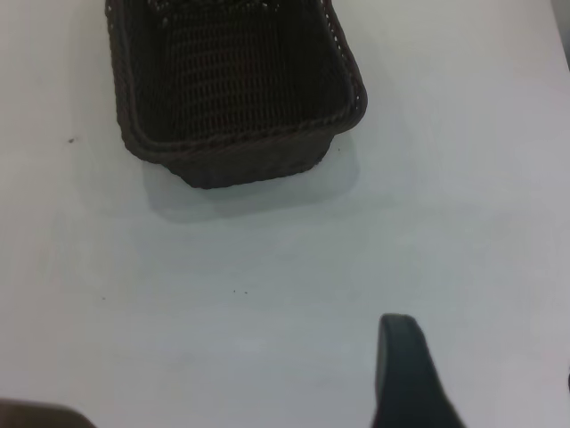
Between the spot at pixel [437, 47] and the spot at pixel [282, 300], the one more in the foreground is the spot at pixel [282, 300].
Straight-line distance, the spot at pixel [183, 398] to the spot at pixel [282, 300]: 11.0cm.
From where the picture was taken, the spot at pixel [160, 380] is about 42.0cm away.
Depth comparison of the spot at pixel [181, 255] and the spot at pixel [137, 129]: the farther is the spot at pixel [181, 255].
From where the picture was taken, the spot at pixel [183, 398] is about 41.4cm away.
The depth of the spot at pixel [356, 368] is 42.9cm.
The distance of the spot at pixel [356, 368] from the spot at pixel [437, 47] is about 38.3cm.
